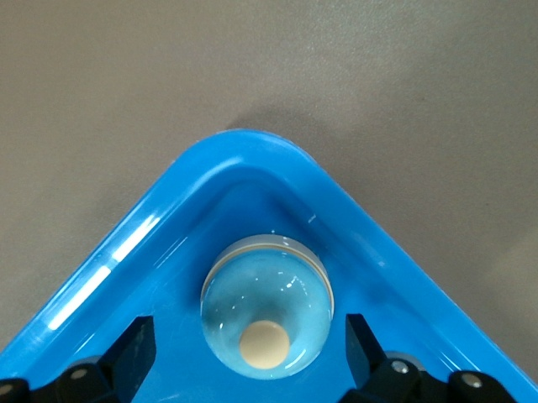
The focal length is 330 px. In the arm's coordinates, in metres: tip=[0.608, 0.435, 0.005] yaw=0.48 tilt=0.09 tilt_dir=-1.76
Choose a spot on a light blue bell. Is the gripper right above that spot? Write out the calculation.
Light blue bell: at (267, 322)
Going straight down, the gripper lands at: (249, 321)
Error right in the picture ~ 0.012 m
Error up in the picture ~ 0.020 m
Picture right, in the arm's axes = (cos(yaw), sin(yaw)) = (cos(0.48), sin(0.48)) = (0.887, 0.462)
Picture up, in the arm's axes = (-sin(yaw), cos(yaw)) = (-0.462, 0.887)
Move = error right * picture right + error up * picture up = 0.012 * (0.887, 0.462) + 0.020 * (-0.462, 0.887) = (0.001, 0.023) m
Goal = tip + move = (0.608, 0.435) + (0.001, 0.023) = (0.609, 0.458) m
Distance to move = sqrt(0.001**2 + 0.023**2) = 0.023 m
Lined up (within 0.02 m)? 0.023 >= 0.02, so no
